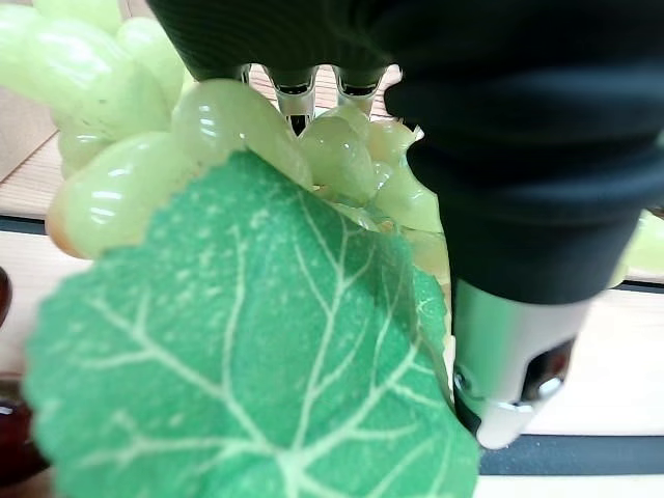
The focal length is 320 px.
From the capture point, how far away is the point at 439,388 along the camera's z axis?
0.08m

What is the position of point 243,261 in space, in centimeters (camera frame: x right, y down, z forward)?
(-1.9, -0.1, 6.5)

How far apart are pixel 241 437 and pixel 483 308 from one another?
5.4 cm

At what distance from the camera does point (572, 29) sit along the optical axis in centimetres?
3.9

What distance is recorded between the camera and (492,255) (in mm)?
62

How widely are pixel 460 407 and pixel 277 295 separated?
0.198ft

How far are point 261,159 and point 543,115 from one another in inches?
2.24

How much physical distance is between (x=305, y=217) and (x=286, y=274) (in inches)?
0.59

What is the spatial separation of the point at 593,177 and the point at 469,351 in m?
0.05

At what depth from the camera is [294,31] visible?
0.07 metres

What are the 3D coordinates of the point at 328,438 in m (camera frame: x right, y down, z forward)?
(-0.002, 0.032, 0.061)

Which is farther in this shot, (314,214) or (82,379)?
(314,214)

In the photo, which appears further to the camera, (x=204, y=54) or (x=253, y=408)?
(x=204, y=54)

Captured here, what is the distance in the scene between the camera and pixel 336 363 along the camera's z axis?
0.07 metres

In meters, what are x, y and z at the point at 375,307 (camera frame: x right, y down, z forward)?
(0.009, 0.010, 0.077)

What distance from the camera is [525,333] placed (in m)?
0.07

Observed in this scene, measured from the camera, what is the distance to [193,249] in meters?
0.06

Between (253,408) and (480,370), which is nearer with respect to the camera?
(253,408)

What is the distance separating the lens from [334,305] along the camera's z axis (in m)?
0.07

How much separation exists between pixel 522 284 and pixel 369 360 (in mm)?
34

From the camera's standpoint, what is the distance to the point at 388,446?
6.6 centimetres
